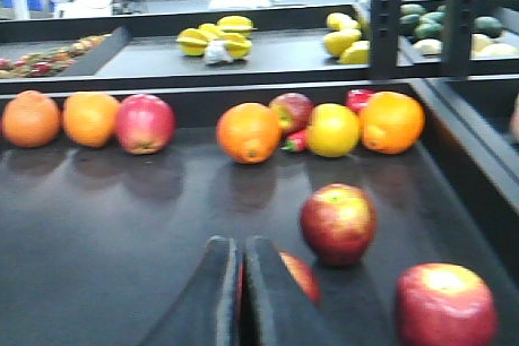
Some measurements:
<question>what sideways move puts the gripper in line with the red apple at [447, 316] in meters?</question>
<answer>0.159 right</answer>
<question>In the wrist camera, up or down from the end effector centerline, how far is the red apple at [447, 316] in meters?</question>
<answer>0.203 down</answer>
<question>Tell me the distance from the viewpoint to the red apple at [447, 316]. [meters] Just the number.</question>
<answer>0.421</answer>
